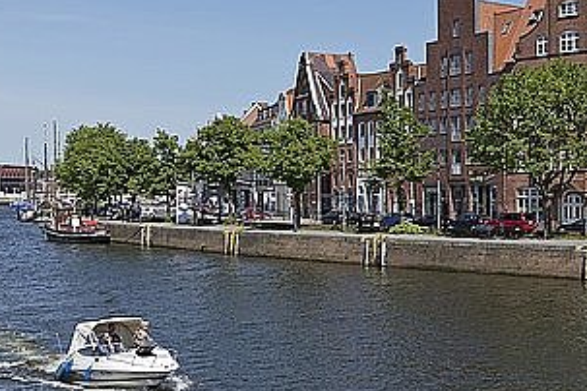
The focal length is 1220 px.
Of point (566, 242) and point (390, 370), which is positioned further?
point (566, 242)

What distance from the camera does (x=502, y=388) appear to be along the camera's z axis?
3900cm

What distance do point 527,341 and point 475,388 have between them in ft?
32.7

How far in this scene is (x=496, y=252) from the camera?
77.4 metres

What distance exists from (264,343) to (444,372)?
9.61 m

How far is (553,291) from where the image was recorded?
2650 inches

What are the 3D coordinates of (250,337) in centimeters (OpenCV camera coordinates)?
(-177, 591, 5074)

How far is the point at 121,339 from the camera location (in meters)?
41.5

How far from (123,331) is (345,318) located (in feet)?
55.5

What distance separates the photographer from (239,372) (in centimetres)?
4246

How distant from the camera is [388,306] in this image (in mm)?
61073

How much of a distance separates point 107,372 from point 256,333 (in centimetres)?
1334

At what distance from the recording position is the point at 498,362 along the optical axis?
1717 inches

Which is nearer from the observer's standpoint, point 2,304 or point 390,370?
point 390,370

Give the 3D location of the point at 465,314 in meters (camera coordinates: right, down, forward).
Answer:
(8.07, 5.57, 57.07)

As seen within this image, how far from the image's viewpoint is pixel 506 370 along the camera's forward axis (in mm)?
42051

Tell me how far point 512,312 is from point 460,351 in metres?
12.1

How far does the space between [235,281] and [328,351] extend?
30.2 m

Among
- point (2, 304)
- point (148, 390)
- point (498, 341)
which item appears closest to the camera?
point (148, 390)

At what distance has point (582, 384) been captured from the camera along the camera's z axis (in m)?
39.4

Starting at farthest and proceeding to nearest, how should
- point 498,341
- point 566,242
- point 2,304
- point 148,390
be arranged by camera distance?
1. point 566,242
2. point 2,304
3. point 498,341
4. point 148,390

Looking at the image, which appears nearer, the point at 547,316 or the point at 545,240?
the point at 547,316

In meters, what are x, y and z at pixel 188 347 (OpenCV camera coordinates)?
(-4.11, 5.97, 48.08)
